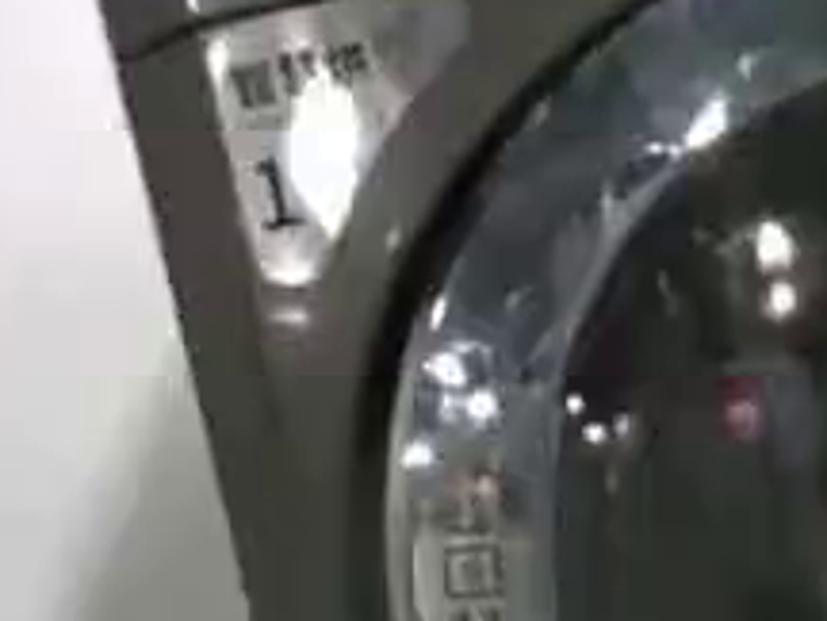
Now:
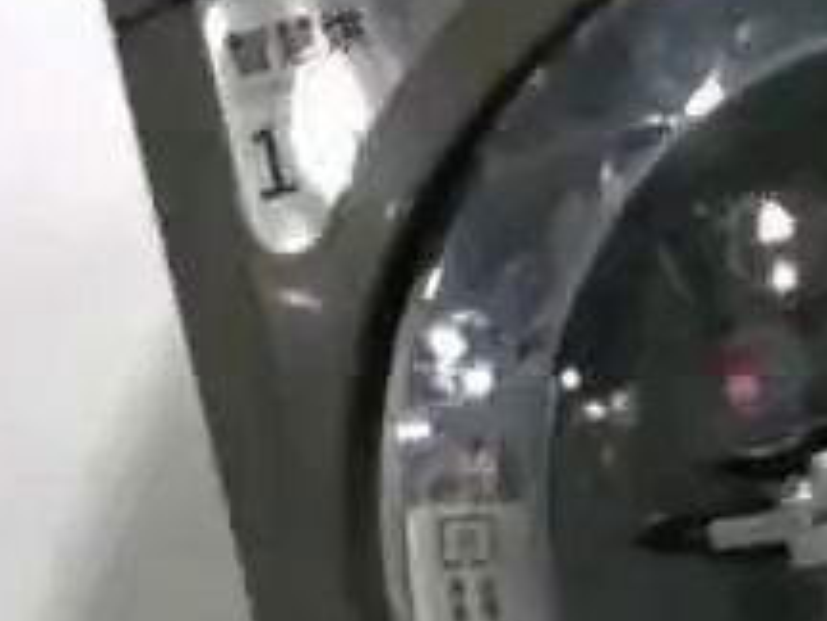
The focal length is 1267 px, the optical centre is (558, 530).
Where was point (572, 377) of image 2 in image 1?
[576, 404]
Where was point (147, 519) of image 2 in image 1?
[146, 544]
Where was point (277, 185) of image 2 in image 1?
[280, 217]
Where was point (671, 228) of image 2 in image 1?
[672, 256]
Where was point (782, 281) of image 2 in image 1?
[782, 308]
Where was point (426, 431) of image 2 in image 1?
[429, 459]
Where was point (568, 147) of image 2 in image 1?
[570, 178]
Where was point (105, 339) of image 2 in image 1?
[103, 364]
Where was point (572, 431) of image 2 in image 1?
[576, 457]
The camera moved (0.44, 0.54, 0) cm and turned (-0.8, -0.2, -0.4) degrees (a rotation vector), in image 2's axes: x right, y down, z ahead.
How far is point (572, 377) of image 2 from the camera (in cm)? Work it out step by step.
Same point in image 1: (576, 404)
Lens distortion: small
Corrected for the turn = (576, 404) rotated by (0.8, 0.2, 0.4) degrees = (581, 386)
Shift in x = 581 - 572 = 9 px, too small to triangulate
Depth by eye ≈ 54.9 cm
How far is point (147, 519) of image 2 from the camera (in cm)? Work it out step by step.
Same point in image 1: (146, 544)
Lens distortion: small
Corrected for the turn = (146, 544) rotated by (0.8, 0.2, 0.4) degrees = (151, 523)
Shift in x = 151 - 147 = 4 px, too small to triangulate
Depth by eye ≈ 131.1 cm
